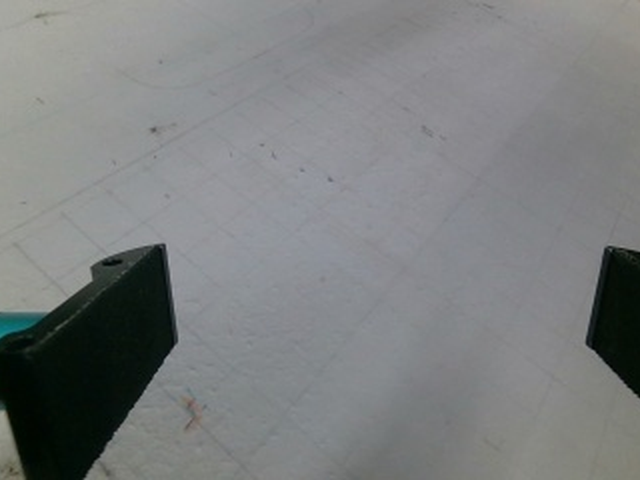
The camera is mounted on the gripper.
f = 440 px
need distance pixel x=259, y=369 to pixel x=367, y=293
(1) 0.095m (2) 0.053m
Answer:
2
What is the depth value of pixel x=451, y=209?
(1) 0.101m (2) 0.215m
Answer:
2
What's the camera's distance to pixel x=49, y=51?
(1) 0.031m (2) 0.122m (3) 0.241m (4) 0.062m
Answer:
3
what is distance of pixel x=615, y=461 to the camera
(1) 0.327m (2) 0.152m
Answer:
2
